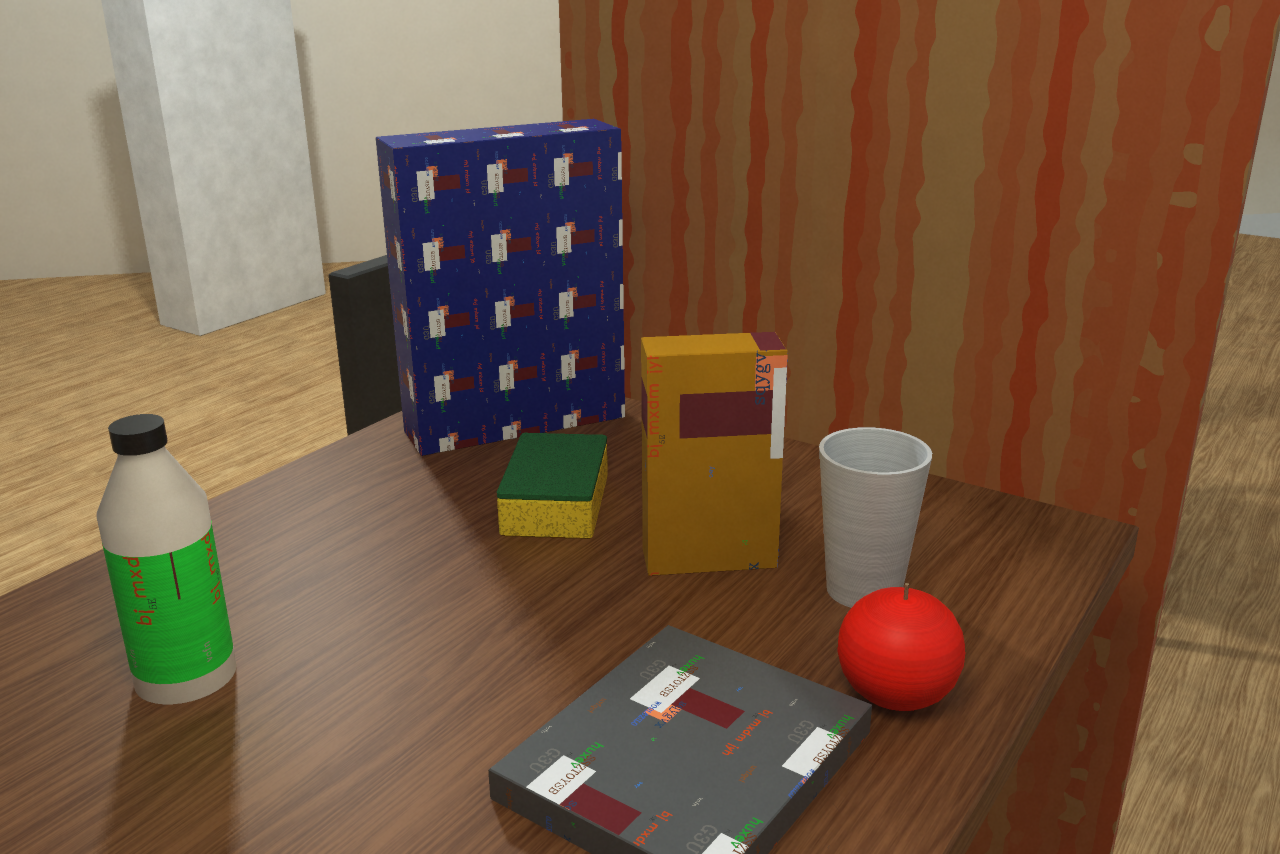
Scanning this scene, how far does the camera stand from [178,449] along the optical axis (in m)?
2.801

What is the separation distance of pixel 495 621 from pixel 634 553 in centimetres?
13.1

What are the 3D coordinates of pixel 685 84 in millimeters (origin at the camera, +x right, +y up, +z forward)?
(45, 340, 1164)

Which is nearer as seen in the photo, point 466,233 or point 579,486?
point 579,486

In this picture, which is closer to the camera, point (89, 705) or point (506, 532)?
point (89, 705)

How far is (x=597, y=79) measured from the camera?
4.003 ft

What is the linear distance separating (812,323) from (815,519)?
0.306m

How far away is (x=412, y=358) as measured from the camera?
1003mm

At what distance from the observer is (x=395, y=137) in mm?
975

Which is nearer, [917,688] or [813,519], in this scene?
[917,688]

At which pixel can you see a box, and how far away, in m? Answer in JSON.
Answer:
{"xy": [682, 753], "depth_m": 0.640}

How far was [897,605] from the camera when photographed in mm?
687

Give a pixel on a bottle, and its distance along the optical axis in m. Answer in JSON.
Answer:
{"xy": [163, 568], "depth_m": 0.682}

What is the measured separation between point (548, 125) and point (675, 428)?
0.358 metres

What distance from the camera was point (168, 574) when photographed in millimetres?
684

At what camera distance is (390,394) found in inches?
82.20

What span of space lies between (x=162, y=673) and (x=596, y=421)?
49.2 centimetres

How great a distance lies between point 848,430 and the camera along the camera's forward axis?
817 millimetres

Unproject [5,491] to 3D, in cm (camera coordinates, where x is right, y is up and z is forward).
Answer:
(-141.0, -14.3, 260.5)
